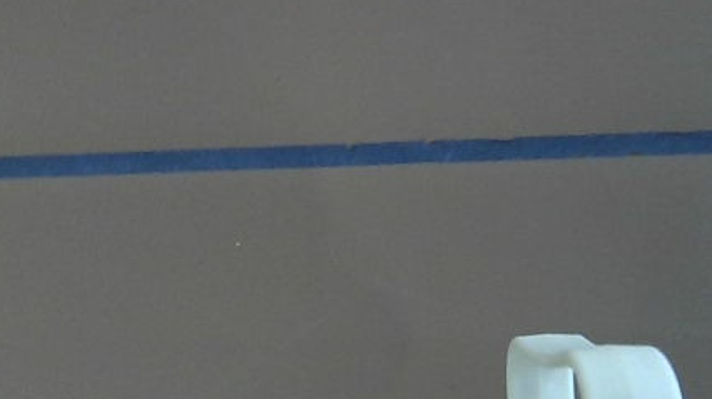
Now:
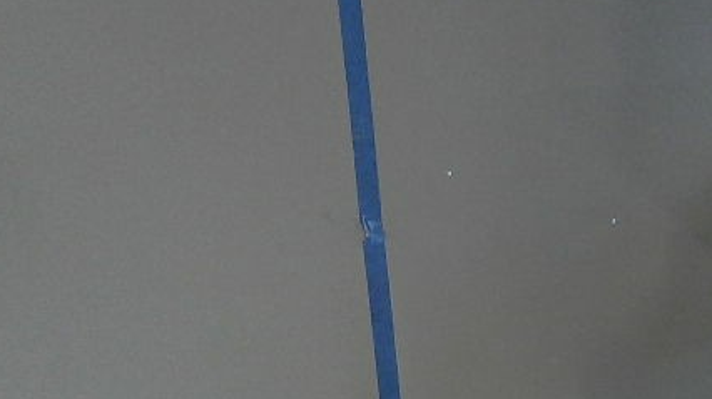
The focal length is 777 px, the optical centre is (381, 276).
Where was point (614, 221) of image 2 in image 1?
out of view
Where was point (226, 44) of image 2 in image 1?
out of view
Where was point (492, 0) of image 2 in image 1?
out of view
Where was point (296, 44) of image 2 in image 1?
out of view
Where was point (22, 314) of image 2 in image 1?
out of view
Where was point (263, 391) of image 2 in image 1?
out of view
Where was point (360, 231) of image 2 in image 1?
out of view
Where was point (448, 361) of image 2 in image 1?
out of view
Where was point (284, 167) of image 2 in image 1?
out of view
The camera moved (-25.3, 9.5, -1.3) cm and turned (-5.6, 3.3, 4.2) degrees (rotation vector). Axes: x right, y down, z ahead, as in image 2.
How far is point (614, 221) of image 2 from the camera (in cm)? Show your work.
Match in image 1: out of view, so can't triangulate
Estimated depth ≈ 35.4 cm
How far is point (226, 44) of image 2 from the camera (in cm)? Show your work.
Match in image 1: out of view, so can't triangulate
Estimated depth ≈ 33.9 cm
